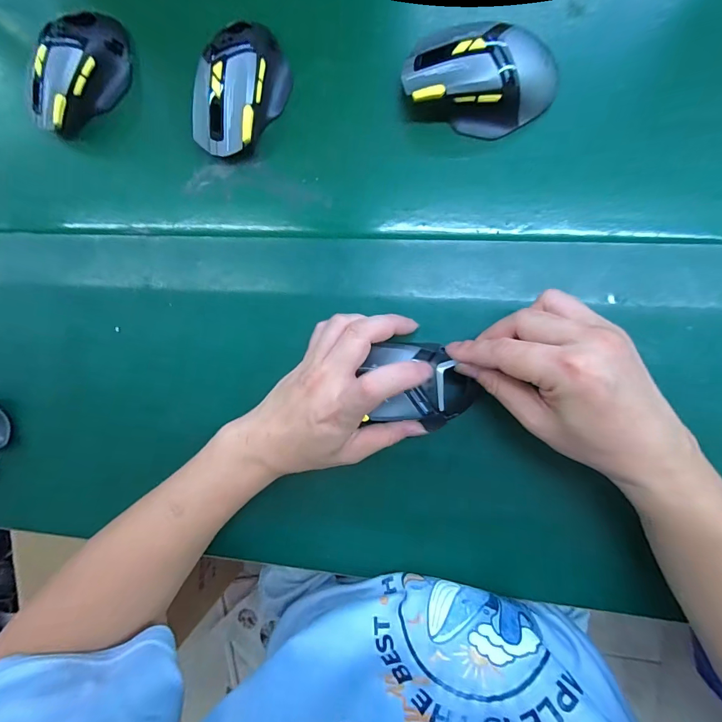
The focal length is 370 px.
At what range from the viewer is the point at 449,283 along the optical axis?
30.7cm

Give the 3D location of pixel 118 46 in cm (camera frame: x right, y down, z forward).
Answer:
(-22.3, -28.9, 33.6)

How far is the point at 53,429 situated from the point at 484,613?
0.426m

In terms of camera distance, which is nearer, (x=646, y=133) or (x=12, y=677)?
(x=12, y=677)

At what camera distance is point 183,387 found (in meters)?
0.351

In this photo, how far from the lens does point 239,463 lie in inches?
10.99

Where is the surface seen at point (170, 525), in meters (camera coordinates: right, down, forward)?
(-0.141, 0.122, 0.271)

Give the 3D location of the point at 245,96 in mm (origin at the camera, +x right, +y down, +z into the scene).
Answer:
(-94, -216, 298)

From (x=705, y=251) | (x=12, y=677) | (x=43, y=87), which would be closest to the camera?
(x=12, y=677)

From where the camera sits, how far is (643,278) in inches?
11.20

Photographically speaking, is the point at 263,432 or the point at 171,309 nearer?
the point at 263,432

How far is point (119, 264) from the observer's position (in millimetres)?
337

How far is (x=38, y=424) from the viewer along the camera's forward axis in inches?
14.38

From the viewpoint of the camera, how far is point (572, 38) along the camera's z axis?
303 millimetres

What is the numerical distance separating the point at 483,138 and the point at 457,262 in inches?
4.25

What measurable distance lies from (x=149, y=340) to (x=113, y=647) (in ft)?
0.804

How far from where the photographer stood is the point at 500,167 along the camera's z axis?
30.8 centimetres

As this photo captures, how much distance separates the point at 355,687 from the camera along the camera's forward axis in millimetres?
242

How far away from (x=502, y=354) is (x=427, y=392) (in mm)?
65

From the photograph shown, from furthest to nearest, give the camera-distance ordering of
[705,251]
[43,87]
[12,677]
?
[43,87], [705,251], [12,677]

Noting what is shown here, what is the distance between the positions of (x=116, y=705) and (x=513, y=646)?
0.845ft

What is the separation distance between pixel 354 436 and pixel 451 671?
0.173 metres
